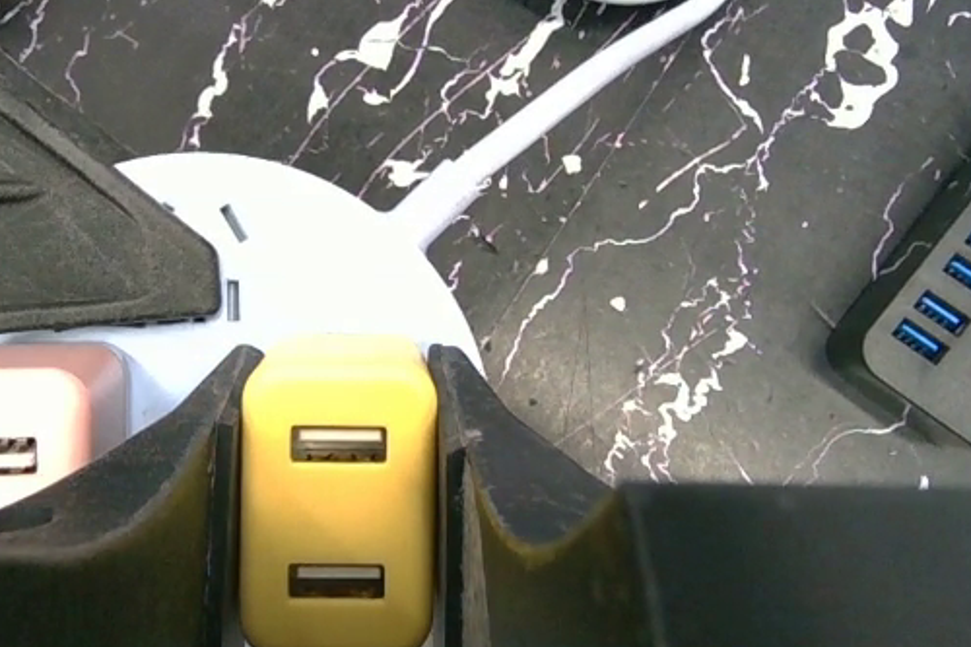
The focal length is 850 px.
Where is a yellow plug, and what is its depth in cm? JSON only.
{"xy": [340, 391], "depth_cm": 11.0}
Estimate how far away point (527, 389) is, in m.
0.268
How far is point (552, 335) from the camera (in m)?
0.270
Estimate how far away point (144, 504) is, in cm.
7.9
